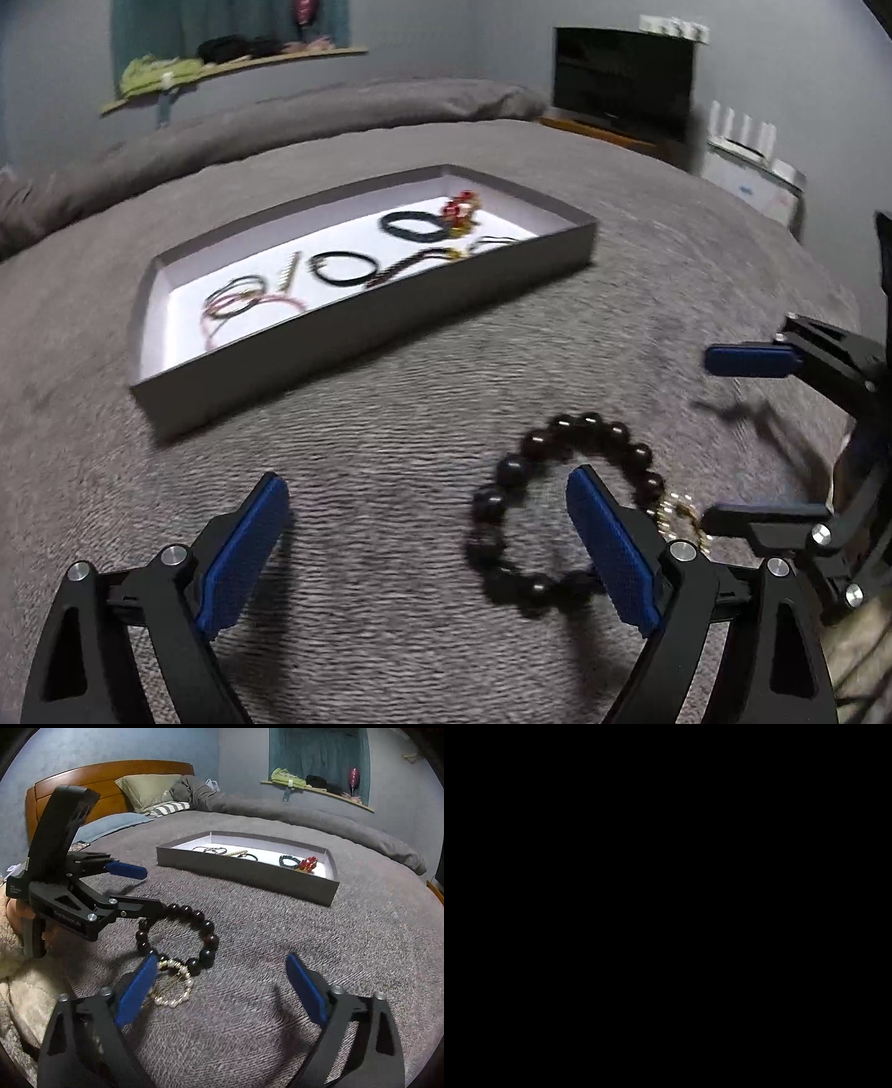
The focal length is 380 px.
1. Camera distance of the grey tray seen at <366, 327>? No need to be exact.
175 millimeters
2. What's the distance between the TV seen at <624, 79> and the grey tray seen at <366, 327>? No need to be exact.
1705 millimeters
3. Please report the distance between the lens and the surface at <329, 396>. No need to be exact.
161 millimeters
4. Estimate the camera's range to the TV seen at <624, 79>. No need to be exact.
1141 millimeters
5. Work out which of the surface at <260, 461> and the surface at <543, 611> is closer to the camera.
The surface at <543, 611>
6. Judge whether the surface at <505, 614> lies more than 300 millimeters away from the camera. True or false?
False
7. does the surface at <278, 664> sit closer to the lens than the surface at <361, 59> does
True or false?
True
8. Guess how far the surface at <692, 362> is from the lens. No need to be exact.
204 millimeters
